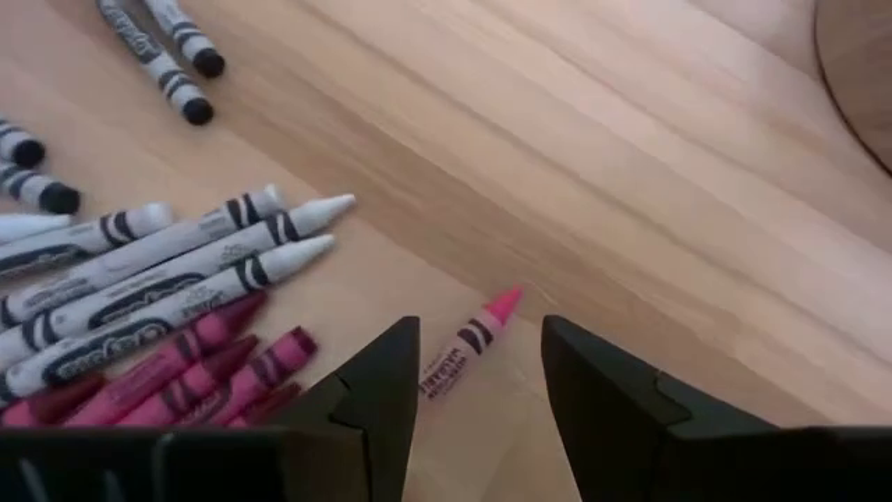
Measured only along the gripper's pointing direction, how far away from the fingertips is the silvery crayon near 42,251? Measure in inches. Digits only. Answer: 0.4
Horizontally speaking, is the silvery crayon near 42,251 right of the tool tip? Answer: no
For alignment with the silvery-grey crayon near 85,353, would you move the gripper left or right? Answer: left
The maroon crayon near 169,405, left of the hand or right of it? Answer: left
